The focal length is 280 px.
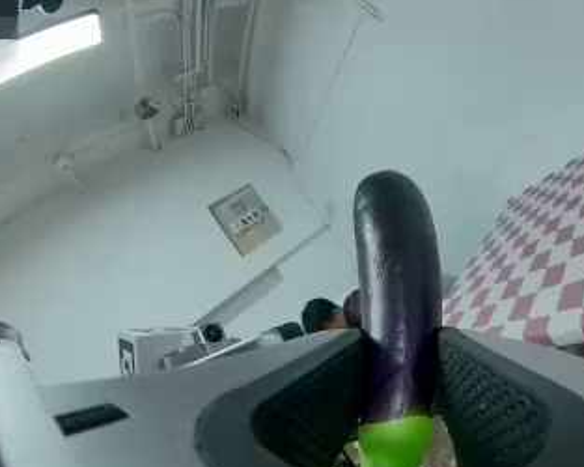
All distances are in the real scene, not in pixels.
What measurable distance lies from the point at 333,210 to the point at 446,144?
1460mm

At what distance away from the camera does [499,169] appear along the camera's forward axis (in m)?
1.12

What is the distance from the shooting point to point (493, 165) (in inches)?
44.86

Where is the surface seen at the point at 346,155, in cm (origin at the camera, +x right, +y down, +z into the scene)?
(39.2, -59.1, 209.1)

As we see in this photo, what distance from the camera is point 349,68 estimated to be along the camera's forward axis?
5.190 ft

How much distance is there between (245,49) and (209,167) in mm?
1095

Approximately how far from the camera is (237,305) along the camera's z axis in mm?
2485

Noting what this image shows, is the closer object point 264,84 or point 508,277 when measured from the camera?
point 508,277

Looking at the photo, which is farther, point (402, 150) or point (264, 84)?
point (264, 84)

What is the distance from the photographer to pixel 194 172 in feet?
8.82

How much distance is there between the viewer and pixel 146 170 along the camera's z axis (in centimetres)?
262.4

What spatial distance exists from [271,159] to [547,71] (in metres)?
2.46

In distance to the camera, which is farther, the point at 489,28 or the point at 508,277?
the point at 489,28

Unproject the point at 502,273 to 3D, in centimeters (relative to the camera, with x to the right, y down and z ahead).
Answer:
(61.6, 14.6, 68.9)

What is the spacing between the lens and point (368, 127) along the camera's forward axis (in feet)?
5.70

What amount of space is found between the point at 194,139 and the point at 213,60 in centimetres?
79.9

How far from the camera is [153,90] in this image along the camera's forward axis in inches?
85.35

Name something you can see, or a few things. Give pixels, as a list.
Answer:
- dark purple eggplant [394, 294]
